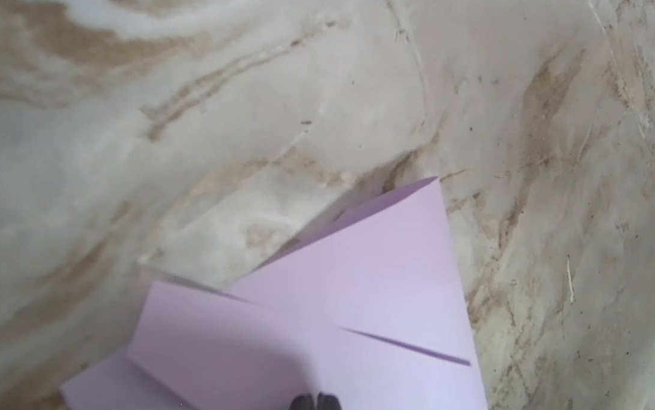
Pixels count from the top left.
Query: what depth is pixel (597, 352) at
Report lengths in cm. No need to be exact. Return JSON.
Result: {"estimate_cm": 19}
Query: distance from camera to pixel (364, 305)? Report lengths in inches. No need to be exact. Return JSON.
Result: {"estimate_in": 4}
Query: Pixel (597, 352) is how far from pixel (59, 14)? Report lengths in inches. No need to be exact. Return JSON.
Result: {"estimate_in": 9}
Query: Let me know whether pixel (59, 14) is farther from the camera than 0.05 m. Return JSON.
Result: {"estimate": true}
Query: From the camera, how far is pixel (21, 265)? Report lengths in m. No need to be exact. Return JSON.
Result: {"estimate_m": 0.07}
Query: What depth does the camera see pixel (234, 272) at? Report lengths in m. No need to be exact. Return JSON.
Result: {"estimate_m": 0.09}
